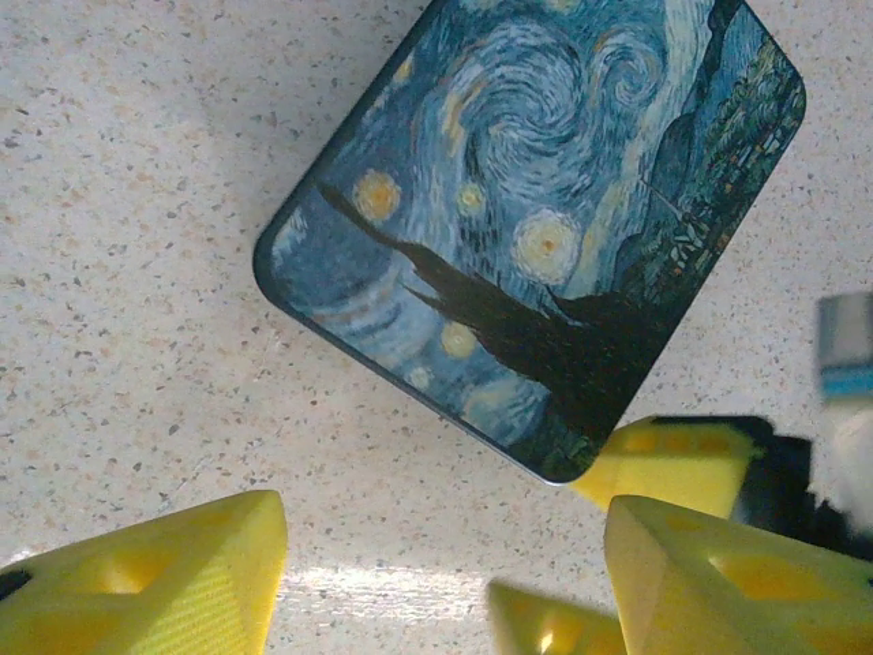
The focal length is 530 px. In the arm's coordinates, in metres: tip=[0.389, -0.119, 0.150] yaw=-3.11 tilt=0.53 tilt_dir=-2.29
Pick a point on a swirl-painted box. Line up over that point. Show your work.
Swirl-painted box: pixel (546, 232)
Spot straight below the gripper: (324, 380)
Error right in the picture: about 0.057 m
Error up in the picture: about 0.056 m
Picture right, in the arm's axes = (cos(yaw), sin(yaw)) = (cos(-3.11), sin(-3.11)) = (-1.000, -0.032)
Picture up, in the arm's axes = (-sin(yaw), cos(yaw)) = (0.032, -1.000)
Move = error right * picture right + error up * picture up = 0.057 * (-1.000, -0.032) + 0.056 * (0.032, -1.000) = (-0.055, -0.058) m
Goal = tip + move = (0.389, -0.119) + (-0.055, -0.058) = (0.334, -0.177) m
Distance to move = sqrt((-0.055)^2 + (-0.058)^2) = 0.080 m
Lined up before the move (within 0.02 m)? 0.080 >= 0.02, so no
